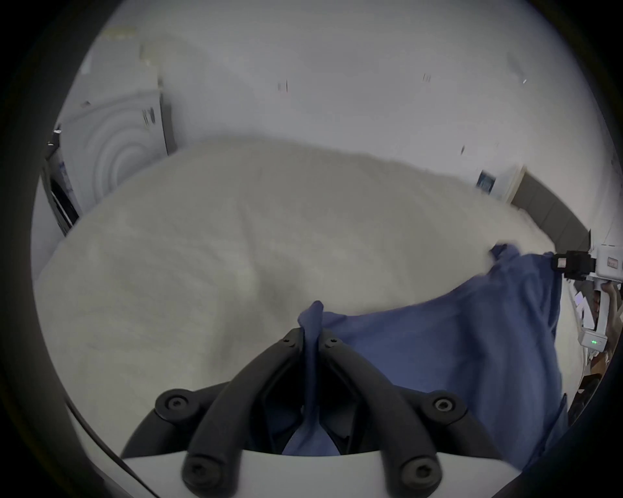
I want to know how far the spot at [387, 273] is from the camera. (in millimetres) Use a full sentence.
The depth of the spot at [387, 273] is 223 mm.
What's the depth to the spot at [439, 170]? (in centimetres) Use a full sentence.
In camera coordinates, the spot at [439, 170] has a depth of 80.8 cm.
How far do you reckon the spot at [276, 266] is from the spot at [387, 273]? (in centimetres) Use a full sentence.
The actual distance between the spot at [276, 266] and the spot at [387, 273] is close to 13.8 cm.
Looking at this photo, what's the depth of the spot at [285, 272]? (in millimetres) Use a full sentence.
The camera sees the spot at [285, 272] at a depth of 206 mm.
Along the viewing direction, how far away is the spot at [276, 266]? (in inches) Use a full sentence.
Seen from the camera, the spot at [276, 266] lies at a depth of 8.3 in.
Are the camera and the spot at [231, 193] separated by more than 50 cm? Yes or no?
no
